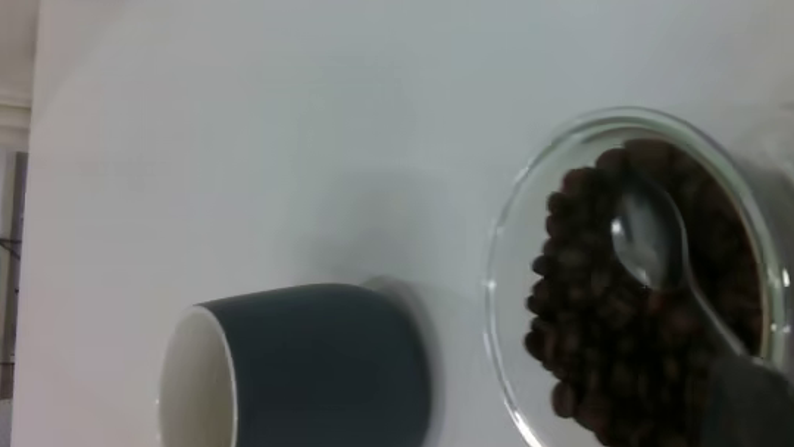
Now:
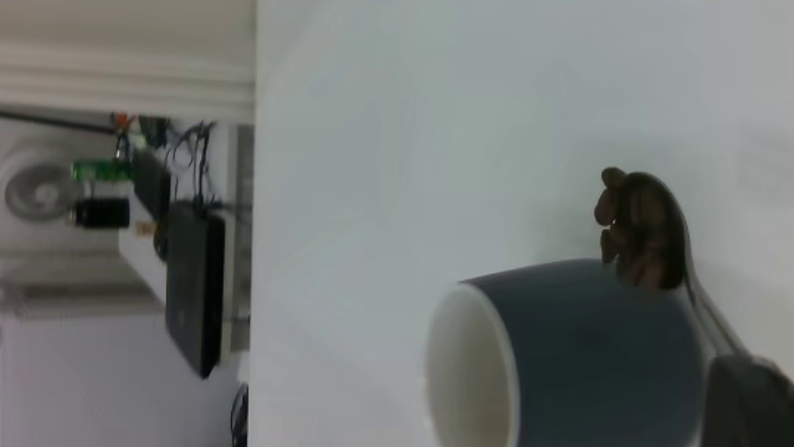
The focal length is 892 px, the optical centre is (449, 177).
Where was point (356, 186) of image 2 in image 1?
[128, 216]
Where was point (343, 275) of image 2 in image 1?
[110, 309]
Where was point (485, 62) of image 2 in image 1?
[255, 96]
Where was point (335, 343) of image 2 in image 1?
[98, 381]
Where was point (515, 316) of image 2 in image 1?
[242, 337]
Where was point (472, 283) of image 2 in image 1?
[206, 305]
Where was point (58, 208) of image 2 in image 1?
out of view
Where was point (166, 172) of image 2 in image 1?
out of view
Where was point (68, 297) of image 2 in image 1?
out of view
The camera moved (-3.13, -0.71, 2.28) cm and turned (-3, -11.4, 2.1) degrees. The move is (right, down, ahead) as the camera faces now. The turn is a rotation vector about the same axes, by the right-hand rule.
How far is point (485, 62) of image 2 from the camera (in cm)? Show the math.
Match in image 1: (255, 96)
Lens distortion: small
Corrected for the turn = (255, 96) rotated by (3, 11.4, -2.1) degrees = (431, 55)
Shift in x = 431 − 485 = -54 px
Pixels from centre = 431 − 449 = -18 px
Depth = (focal length × move right − pixels from centre × move ahead) / shift = (892 × (-3.13) − (-18) × 2.28) / (-54) = (-2791.96 − (-41.04)) / (-54) = -2750.92 / (-54) = 50.9 cm
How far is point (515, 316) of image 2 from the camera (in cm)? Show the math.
Match in image 1: (242, 337)
Lens distortion: small
Corrected for the turn = (242, 337) rotated by (3, 11.4, -2.1) degrees = (429, 290)
Shift in x = 429 − 515 = -86 px
Pixels from centre = 429 − 449 = -20 px
Depth = (focal length × move right − pixels from centre × move ahead) / shift = (892 × (-3.13) − (-20) × 2.28) / (-86) = (-2791.96 − (-45.6)) / (-86) = -2746.36 / (-86) = 31.9 cm
